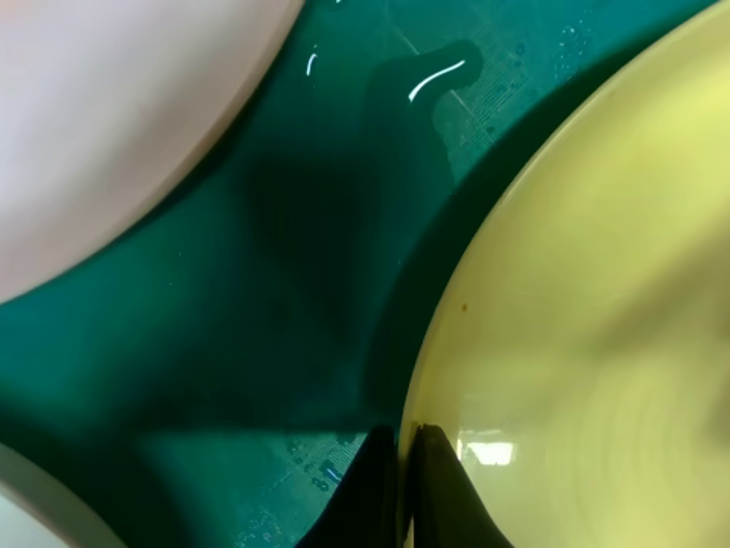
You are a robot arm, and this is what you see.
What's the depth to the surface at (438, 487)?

Approximately 6.8 cm.

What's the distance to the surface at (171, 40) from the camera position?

It's 8.4 cm away.

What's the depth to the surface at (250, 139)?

About 9.2 cm.

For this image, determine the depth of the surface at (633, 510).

The camera is 10.3 cm from the surface at (633, 510).

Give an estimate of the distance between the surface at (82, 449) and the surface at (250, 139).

Around 7.2 cm, point to point.

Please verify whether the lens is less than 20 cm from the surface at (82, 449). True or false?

True.

